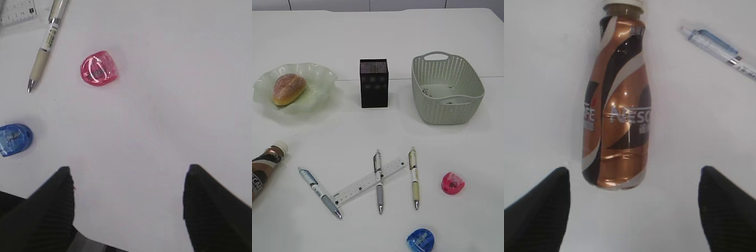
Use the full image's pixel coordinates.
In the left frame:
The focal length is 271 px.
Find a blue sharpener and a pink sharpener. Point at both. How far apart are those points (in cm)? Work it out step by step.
Blue sharpener: at (14, 139), depth ~ 32.6 cm
Pink sharpener: at (99, 68), depth ~ 31.8 cm
Gap in the image plane ~ 13.2 cm
Depth gap = 32.6 - 31.8 = 0.8 cm
Distance = sqrt(gap in the image plane**2 + depth gap**2) = sqrt(13.2**2 + 0.8**2) = 13.2 cm
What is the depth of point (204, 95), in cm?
32.7
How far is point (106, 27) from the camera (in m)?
0.332
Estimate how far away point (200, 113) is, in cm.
32.8
